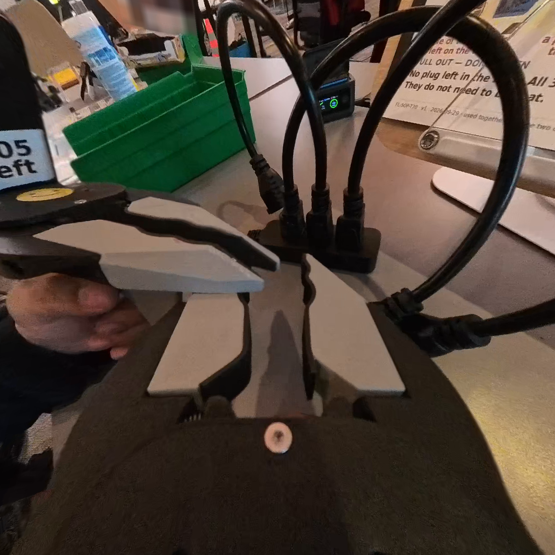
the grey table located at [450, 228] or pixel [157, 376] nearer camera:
pixel [157, 376]
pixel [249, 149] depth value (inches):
9.9
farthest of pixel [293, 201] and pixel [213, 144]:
pixel [213, 144]
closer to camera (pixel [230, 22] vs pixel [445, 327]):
pixel [445, 327]
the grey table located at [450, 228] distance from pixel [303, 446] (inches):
10.1
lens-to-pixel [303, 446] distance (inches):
1.9
